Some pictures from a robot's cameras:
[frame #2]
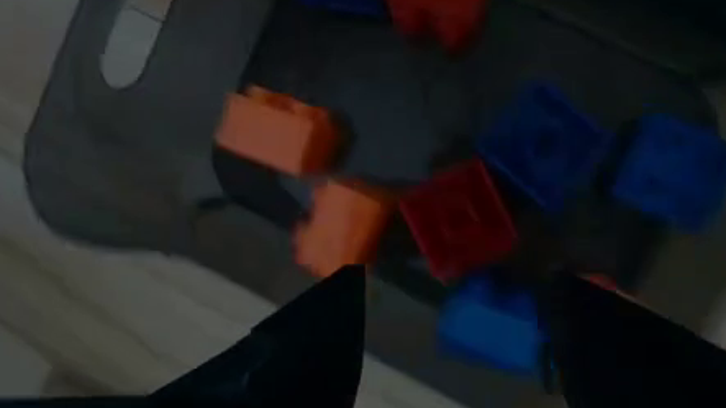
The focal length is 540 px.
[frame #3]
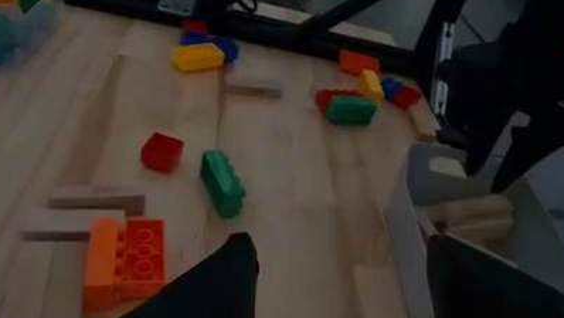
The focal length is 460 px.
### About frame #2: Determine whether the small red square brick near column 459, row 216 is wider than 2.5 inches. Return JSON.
{"answer": false}

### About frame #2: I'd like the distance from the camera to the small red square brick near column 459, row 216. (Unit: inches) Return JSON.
{"answer_in": 7.1}

